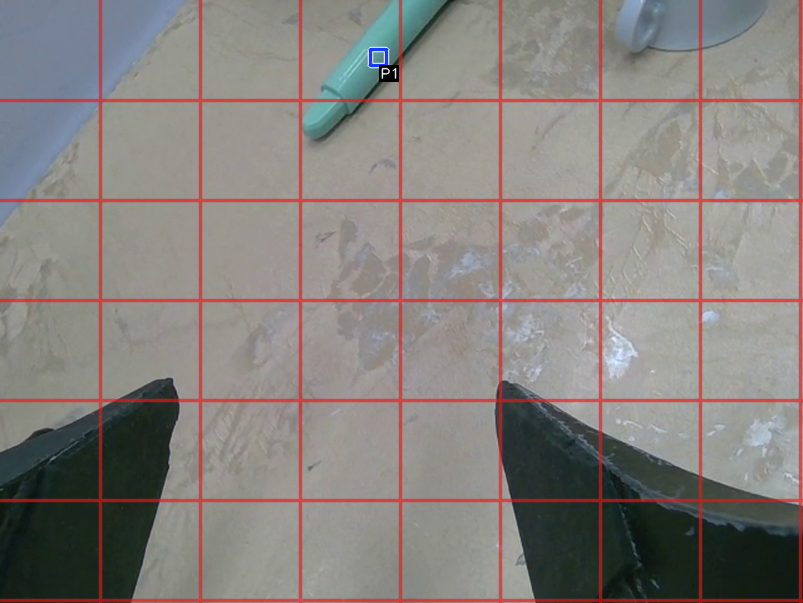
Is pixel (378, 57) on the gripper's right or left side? Right.
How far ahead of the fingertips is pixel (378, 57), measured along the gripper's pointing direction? Approx. 34.1 centimeters.
